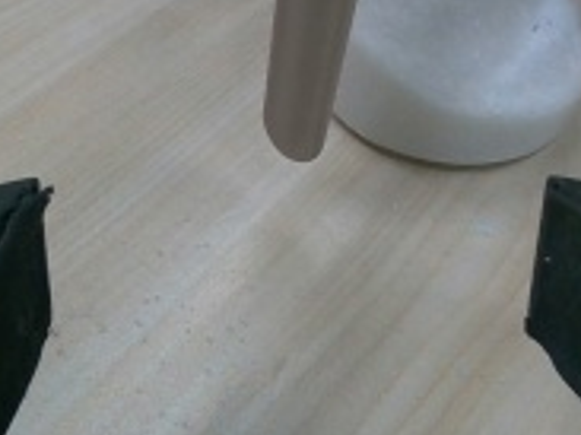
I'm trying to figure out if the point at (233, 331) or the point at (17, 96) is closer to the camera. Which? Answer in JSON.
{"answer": "point at (233, 331)"}
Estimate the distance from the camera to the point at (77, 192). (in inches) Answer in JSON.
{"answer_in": 7.2}
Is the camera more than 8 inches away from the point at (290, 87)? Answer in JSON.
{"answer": false}
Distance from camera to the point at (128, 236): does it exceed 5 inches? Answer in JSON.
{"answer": true}
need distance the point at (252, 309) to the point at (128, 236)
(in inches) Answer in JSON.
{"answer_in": 1.5}
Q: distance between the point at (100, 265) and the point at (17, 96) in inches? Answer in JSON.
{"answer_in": 2.6}
